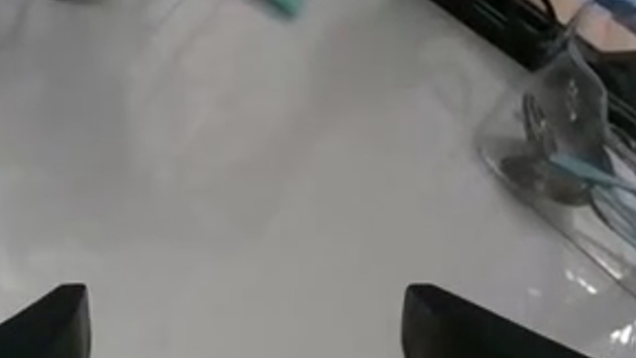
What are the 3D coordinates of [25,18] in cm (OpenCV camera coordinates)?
(-18.1, -10.0, 41.9)

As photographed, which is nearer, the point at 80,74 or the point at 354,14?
the point at 80,74

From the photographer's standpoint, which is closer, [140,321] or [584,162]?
[140,321]

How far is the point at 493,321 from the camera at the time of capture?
0.10 meters

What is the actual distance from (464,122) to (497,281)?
0.14 metres

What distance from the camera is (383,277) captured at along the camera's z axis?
45.4 centimetres

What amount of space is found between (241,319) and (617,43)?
19.40 inches

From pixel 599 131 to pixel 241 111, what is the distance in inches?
11.79

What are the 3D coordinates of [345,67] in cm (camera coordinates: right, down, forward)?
(1.8, -8.4, 55.2)

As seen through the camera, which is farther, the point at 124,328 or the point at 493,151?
the point at 493,151

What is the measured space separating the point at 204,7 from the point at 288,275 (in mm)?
211

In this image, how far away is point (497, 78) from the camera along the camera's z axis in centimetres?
64.6

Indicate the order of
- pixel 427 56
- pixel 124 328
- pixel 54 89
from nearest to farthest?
pixel 124 328 → pixel 54 89 → pixel 427 56

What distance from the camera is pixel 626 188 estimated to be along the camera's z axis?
631 millimetres

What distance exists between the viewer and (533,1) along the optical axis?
0.70m

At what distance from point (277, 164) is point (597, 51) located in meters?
0.38

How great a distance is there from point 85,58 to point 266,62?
0.14 metres

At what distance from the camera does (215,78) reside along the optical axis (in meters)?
0.48

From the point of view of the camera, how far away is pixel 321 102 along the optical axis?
51.5 cm

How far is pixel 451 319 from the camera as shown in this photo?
9.6cm

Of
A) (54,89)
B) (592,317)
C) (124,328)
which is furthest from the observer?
(592,317)

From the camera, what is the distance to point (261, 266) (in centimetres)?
41.1

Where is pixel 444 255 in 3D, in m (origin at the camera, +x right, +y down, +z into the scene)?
(0.080, 0.050, 0.494)
